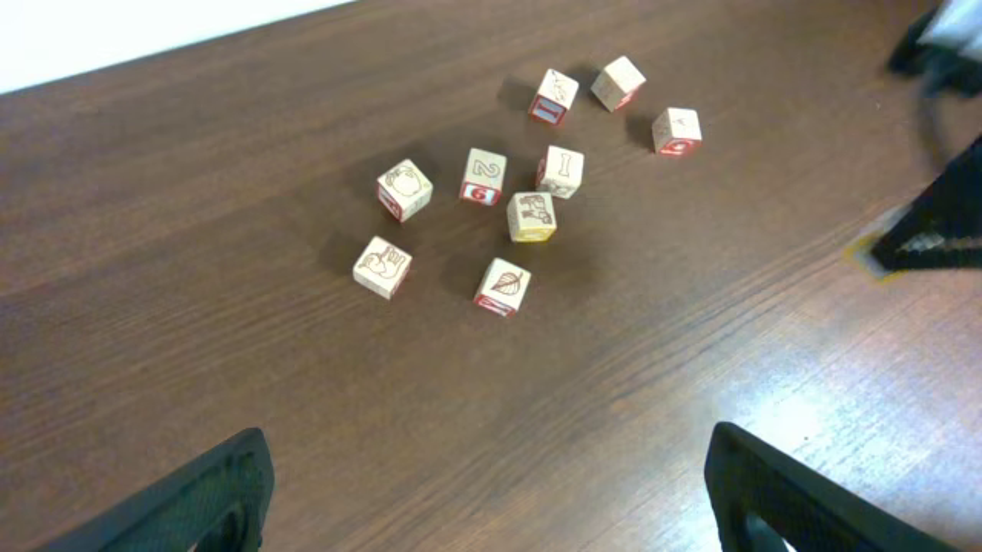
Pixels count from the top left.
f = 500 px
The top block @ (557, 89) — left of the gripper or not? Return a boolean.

False

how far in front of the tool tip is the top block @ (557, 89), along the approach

38.4 cm

